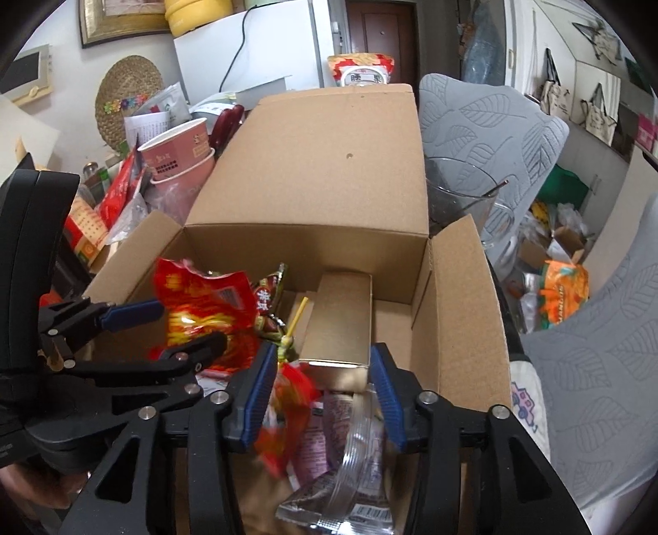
(1) Which object lies further away from the lens, the spot at (155, 261) or the spot at (323, 491)?
A. the spot at (323, 491) B. the spot at (155, 261)
Solution: B
(2) How far away from the viewer does the spot at (470, 447) sit?
A. 14.5 centimetres B. 6.2 centimetres C. 9.5 centimetres D. 22.0 centimetres
Solution: B
(3) closer to camera: the spot at (511, 270) or the spot at (124, 302)?
A. the spot at (124, 302) B. the spot at (511, 270)
Solution: A
(4) Give me the depth of the spot at (501, 415).
A. 6.0 centimetres B. 9.0 centimetres
Solution: A
(5) Give the depth of the spot at (248, 337) relative to the camera.
A. 17.5 centimetres B. 35.3 centimetres C. 71.3 centimetres
Solution: A
(6) Estimate the true distance between the spot at (124, 302) and the spot at (248, 337).
A. 11.5 centimetres B. 6.2 centimetres
Solution: A
